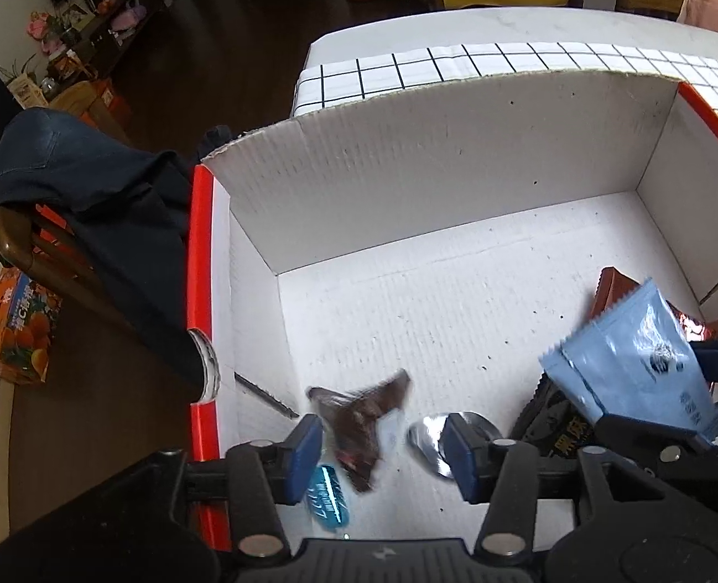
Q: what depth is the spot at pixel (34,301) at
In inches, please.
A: 47.0 inches
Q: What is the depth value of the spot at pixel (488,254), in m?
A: 0.253 metres
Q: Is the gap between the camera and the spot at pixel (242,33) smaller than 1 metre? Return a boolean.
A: false
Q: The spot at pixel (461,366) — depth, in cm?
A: 22.3 centimetres
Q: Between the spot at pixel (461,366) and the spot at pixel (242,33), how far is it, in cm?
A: 263.2 centimetres
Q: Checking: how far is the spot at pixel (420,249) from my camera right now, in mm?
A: 263 millimetres
